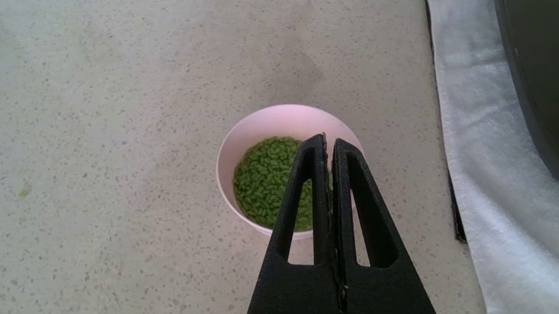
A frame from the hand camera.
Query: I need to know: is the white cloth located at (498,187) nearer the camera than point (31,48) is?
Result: yes
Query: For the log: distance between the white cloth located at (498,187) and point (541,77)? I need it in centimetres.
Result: It's about 9.9 centimetres.
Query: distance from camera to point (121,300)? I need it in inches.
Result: Its depth is about 11.7 inches.
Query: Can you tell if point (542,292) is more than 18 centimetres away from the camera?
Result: yes
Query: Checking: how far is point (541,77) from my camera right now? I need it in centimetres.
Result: 27.4 centimetres from the camera.
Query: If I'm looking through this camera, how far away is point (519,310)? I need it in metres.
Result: Close to 0.283 metres.
